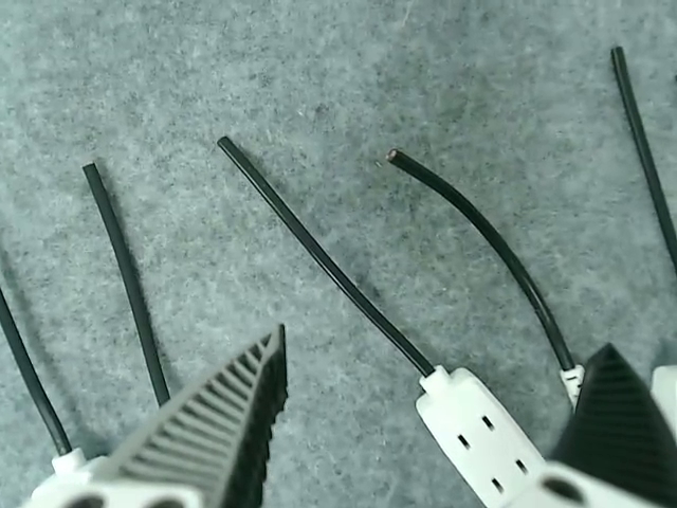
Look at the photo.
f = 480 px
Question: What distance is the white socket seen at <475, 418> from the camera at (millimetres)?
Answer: 182 mm.

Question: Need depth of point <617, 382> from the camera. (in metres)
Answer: 0.095 m.

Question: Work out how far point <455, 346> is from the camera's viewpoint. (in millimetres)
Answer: 198 mm.

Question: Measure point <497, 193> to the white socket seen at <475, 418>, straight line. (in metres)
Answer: 0.087 m.

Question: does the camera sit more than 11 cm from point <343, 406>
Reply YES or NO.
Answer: YES.

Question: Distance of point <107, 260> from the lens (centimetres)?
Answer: 20.0 cm.

